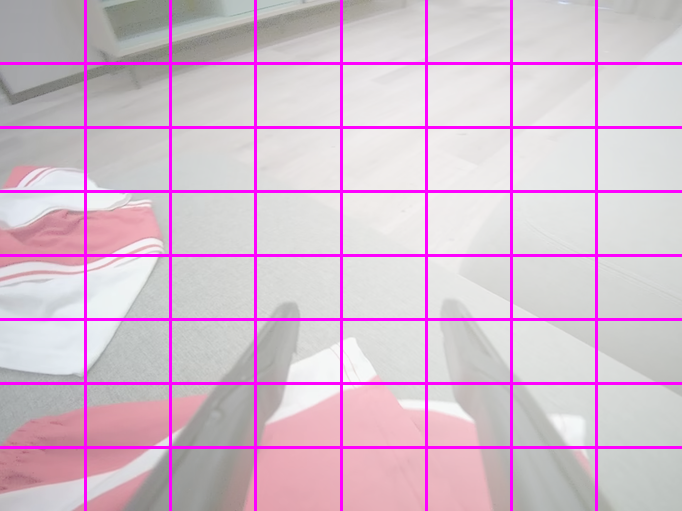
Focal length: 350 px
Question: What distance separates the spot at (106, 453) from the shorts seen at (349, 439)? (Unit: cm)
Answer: 12.5

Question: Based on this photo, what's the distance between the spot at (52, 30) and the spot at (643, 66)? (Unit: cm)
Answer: 222.1

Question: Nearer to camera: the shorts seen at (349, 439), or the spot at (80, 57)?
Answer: shorts seen at (349, 439)

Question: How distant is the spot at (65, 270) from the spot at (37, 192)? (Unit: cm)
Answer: 12.9

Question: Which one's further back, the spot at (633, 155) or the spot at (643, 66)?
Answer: spot at (643, 66)

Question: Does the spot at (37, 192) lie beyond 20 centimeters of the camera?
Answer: yes

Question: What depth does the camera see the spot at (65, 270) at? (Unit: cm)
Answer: 29.2

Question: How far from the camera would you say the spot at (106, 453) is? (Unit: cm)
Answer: 17.6

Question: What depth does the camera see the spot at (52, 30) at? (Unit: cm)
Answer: 164.6

